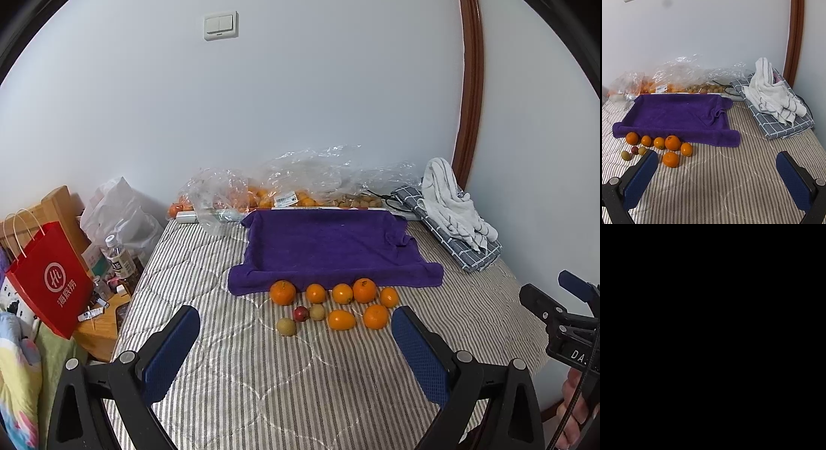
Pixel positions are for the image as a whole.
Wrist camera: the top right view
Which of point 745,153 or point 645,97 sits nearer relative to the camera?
point 745,153

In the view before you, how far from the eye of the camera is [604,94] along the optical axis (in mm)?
689

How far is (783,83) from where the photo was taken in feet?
1.495

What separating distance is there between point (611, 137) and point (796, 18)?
3.051 ft

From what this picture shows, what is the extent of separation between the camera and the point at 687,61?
0.580 meters

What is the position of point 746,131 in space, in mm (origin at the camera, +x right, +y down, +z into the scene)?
(100, 59, 426)

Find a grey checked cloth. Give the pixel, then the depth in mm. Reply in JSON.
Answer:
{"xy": [778, 130], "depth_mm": 391}

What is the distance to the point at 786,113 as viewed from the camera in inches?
16.45

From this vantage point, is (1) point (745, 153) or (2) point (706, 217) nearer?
(2) point (706, 217)

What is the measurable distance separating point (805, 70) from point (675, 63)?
0.613m

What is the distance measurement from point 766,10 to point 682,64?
0.479m

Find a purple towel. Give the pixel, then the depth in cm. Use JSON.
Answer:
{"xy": [678, 115], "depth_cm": 47.7}

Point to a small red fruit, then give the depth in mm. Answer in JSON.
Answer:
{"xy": [634, 150], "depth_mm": 331}

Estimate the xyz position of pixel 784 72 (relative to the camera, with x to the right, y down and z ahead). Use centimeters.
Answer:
(38.0, -21.6, 67.6)

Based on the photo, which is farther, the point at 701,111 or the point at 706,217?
the point at 701,111

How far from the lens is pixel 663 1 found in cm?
45.5

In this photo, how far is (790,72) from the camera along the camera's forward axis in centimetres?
64.5

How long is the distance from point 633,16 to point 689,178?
71.4 centimetres

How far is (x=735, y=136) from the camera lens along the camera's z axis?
1.227 ft

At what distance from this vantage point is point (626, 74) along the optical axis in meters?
0.570
